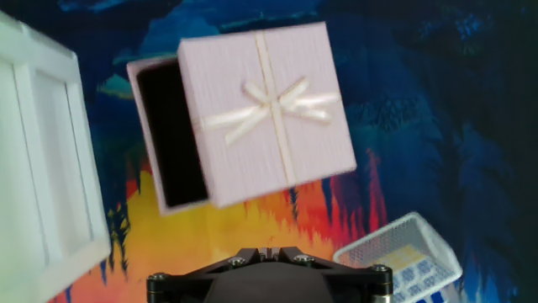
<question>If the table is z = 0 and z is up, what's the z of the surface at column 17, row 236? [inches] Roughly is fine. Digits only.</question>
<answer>6</answer>
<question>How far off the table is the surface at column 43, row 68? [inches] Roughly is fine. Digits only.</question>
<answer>3</answer>
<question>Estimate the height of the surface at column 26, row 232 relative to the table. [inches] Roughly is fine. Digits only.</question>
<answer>5</answer>
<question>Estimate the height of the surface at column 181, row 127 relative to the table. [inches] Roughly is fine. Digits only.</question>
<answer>2</answer>
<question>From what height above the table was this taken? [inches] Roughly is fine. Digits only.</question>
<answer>18</answer>
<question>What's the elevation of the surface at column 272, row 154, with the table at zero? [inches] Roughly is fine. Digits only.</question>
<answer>3</answer>
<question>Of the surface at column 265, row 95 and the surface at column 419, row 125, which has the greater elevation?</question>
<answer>surface at column 265, row 95</answer>
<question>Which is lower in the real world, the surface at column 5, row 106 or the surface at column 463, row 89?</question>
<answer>surface at column 463, row 89</answer>
